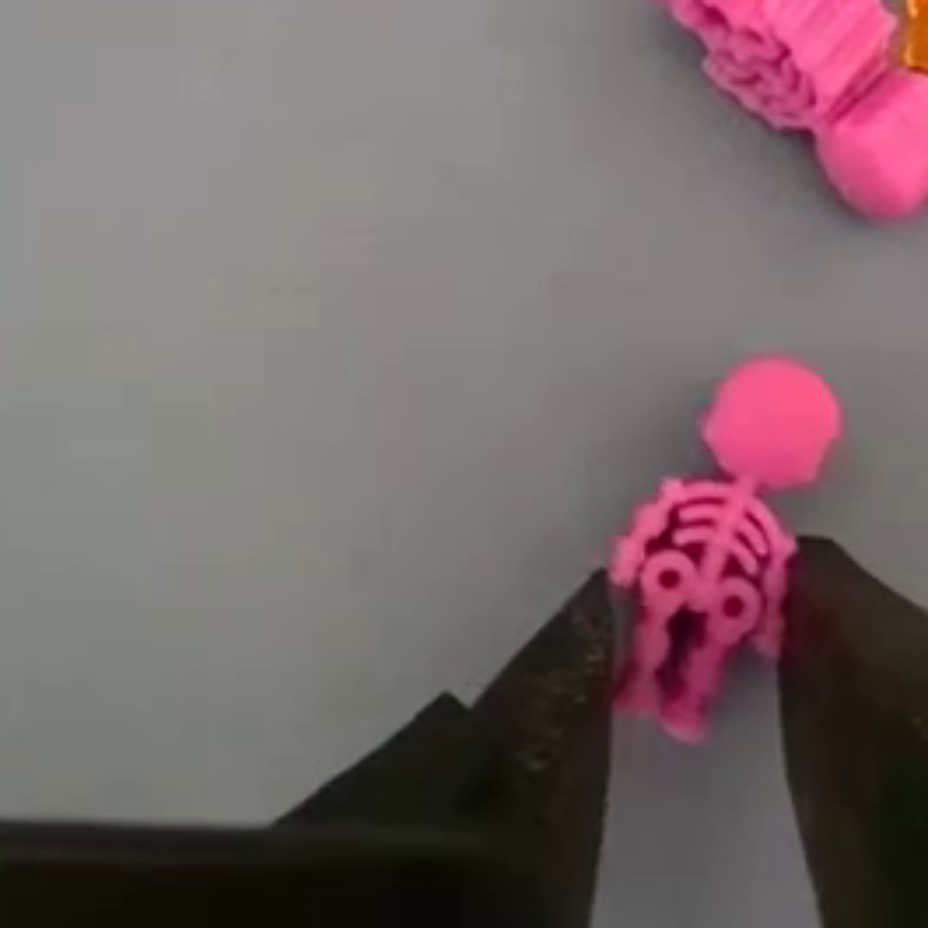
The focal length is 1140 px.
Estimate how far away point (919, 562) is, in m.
0.111
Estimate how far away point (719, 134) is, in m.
0.114
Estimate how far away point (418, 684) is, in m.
0.111
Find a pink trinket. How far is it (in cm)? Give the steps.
Pixel: (702, 555)
Endpoints: (663, 727), (762, 359)
Size in pixels = √((762 - 663)² + (727 - 359)²) = 381 px
Real size ≈ 3.5 cm
Depth = focal length · real size / size in pixels = 1140 · 3.5 / 381 = 10.5 cm
